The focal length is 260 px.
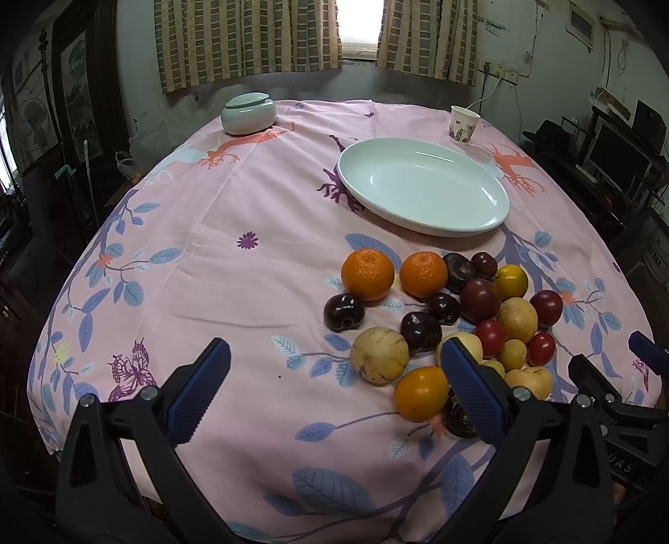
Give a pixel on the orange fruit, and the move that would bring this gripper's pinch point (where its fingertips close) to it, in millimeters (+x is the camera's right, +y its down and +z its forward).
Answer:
(421, 393), offset (57, 48, 16)

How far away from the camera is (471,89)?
3.056ft

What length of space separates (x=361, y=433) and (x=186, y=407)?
12.7 centimetres

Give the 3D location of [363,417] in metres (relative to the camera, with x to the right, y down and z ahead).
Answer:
(0.021, 0.108, 0.158)

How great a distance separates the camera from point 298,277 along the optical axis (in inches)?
9.74

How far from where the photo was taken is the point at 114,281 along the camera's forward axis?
0.234m

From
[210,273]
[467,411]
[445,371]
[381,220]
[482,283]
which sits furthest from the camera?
[381,220]

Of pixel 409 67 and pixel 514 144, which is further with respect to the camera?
pixel 409 67

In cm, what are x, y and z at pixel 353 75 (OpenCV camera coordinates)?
(9.1, -89.5, 97.2)

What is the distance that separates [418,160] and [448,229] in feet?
0.700

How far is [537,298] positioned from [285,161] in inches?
16.35

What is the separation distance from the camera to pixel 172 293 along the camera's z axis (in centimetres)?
23.0

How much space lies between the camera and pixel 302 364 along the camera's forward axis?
0.620ft

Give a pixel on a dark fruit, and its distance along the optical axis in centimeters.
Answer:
(458, 419), 14.0 centimeters

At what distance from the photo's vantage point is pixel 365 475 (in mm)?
119

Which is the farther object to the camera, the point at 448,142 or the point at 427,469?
the point at 448,142

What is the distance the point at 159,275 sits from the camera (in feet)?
0.801

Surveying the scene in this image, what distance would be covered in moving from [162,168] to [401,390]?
55.0 cm

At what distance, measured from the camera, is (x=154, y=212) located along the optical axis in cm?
31.8
